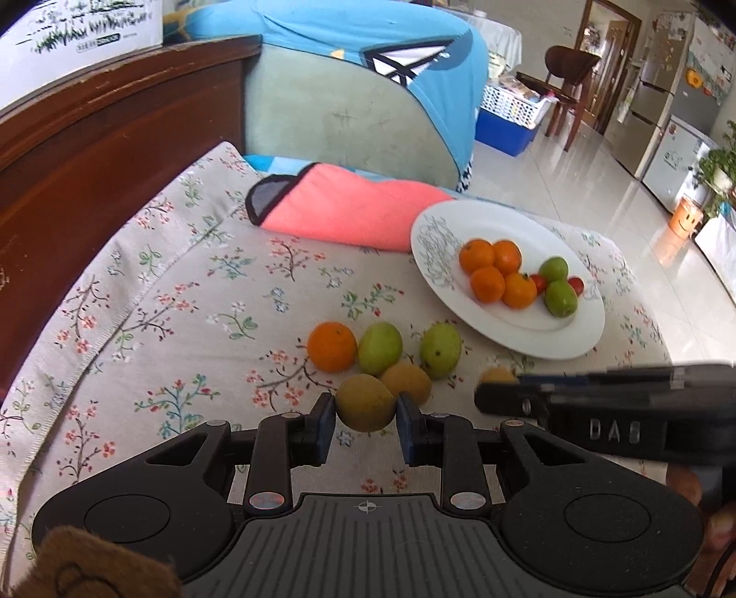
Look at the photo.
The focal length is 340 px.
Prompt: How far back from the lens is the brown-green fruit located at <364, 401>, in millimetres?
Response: About 141mm.

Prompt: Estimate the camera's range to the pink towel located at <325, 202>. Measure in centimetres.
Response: The depth is 30.5cm.

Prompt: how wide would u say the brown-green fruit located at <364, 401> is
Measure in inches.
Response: roughly 1.0in

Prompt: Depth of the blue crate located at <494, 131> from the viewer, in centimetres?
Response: The depth is 152.1cm.

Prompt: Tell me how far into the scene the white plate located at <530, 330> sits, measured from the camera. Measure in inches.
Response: Looks like 10.1in.

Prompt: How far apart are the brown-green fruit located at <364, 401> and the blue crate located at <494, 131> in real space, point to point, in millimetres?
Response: Best guess: 1832mm.

